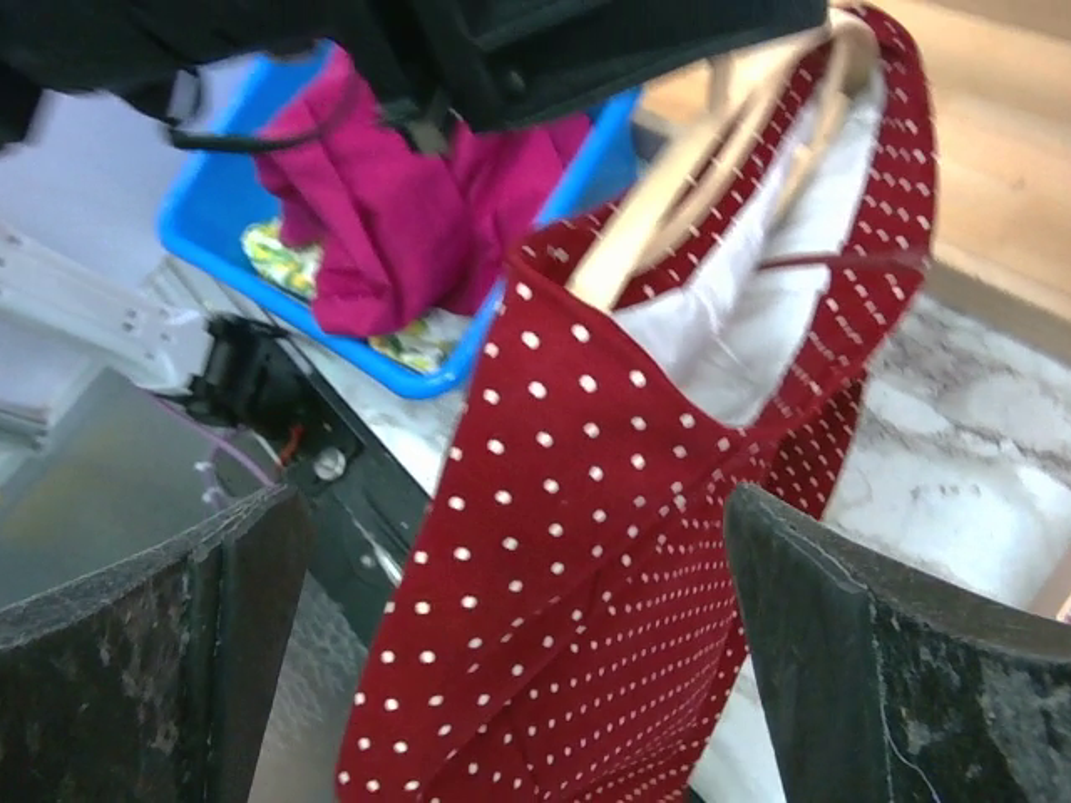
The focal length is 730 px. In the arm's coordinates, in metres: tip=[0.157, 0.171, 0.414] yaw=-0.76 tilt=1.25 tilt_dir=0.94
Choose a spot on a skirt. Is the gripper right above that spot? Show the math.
Skirt: pixel (563, 552)
Going straight down, the gripper lands at: (586, 537)
Error right in the picture ≈ -0.007 m
Error up in the picture ≈ -0.004 m
Picture right, in the arm's axes = (cos(yaw), sin(yaw)) = (cos(-0.76), sin(-0.76)) = (0.725, -0.689)
Picture up, in the arm's axes = (-sin(yaw), cos(yaw)) = (0.689, 0.725)
Move = error right × picture right + error up × picture up = -0.007 × (0.725, -0.689) + (-0.004) × (0.689, 0.725) = (-0.008, 0.002) m
Target = tip + move = (0.157, 0.171) + (-0.008, 0.002) = (0.149, 0.173) m
Length of the move = √((-0.008)² + 0.002²) = 0.008 m
Lined up (within 0.02 m)? 0.008 < 0.02, so yes
